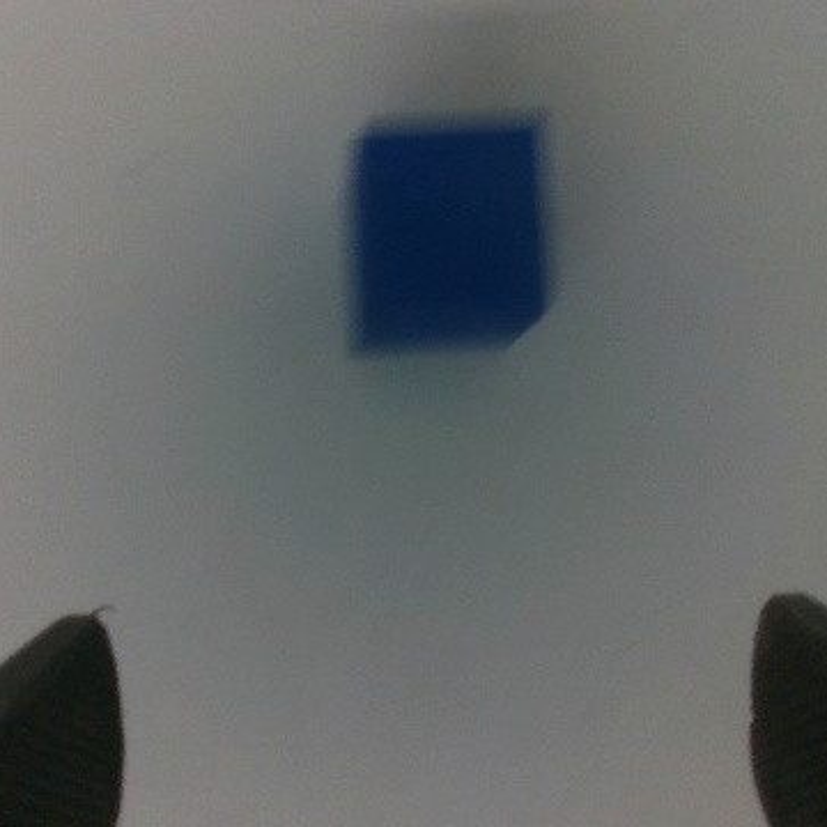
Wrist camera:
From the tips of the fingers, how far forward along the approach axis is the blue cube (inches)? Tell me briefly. Looks like 6.6 inches.
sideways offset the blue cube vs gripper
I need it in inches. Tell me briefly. Probably 0.4 inches to the right.
